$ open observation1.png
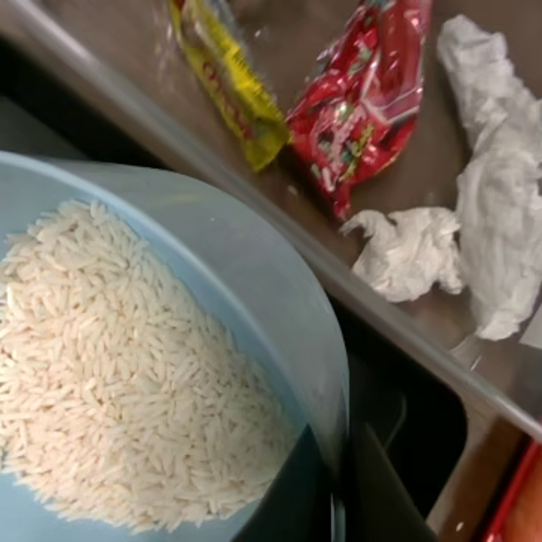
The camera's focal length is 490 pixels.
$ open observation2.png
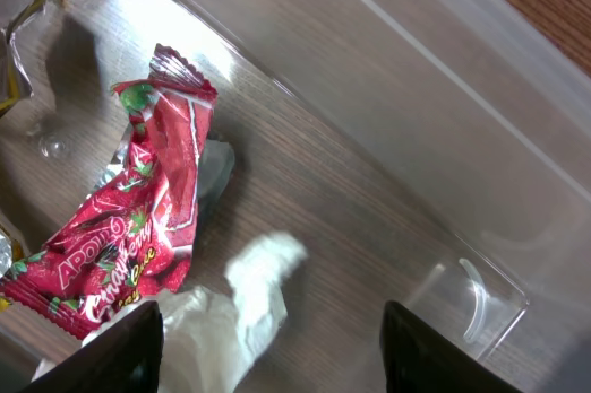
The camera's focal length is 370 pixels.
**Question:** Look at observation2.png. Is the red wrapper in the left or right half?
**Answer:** left

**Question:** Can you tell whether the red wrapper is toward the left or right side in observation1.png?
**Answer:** right

